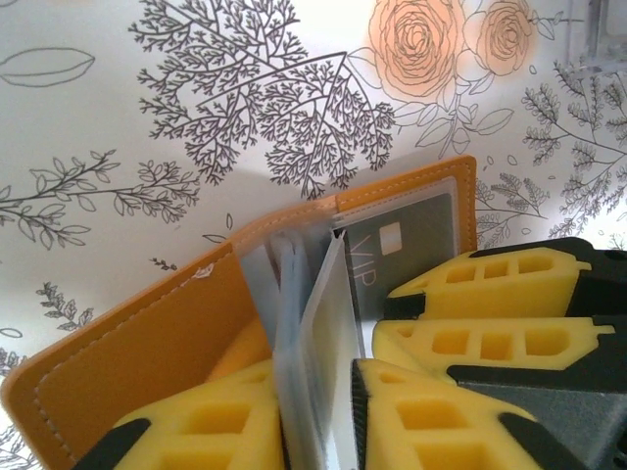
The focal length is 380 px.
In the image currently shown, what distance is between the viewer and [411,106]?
0.14 meters

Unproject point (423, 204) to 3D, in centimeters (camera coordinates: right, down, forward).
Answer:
(3.9, -1.2, 14.1)

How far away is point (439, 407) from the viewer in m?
0.07

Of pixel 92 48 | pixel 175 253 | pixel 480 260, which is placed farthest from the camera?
pixel 480 260

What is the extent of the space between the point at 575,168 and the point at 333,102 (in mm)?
134

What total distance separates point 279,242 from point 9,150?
2.90 inches

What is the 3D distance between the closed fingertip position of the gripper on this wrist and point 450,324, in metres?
0.04

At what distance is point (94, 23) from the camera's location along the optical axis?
93 mm

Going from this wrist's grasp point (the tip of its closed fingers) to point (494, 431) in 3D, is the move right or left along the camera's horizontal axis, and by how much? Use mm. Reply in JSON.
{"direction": "right", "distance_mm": 26}

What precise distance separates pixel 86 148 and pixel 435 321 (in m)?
0.11

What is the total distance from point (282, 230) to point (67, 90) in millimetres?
68

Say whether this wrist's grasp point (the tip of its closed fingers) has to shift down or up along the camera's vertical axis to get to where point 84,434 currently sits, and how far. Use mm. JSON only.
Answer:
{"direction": "down", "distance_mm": 19}

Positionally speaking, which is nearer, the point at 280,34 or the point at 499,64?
the point at 280,34

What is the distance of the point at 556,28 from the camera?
15.5 cm

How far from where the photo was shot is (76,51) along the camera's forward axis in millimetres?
93

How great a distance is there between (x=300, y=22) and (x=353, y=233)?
6.8cm

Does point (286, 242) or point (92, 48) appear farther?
point (286, 242)

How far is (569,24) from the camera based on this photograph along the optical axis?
6.20 inches

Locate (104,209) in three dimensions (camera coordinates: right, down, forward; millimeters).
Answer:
(-59, -7, 104)

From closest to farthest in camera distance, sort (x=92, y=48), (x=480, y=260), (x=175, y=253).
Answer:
(x=92, y=48) < (x=175, y=253) < (x=480, y=260)

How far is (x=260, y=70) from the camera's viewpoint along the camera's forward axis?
11.2 cm

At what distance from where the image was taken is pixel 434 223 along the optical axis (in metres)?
0.14

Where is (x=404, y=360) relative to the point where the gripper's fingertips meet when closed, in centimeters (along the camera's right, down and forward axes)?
(2.3, 0.2, 1.7)

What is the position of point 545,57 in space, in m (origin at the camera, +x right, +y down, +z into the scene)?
(0.095, -0.074, 0.157)

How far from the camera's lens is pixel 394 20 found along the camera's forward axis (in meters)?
0.12

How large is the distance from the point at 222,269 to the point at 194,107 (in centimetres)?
4.8

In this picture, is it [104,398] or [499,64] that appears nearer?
[104,398]
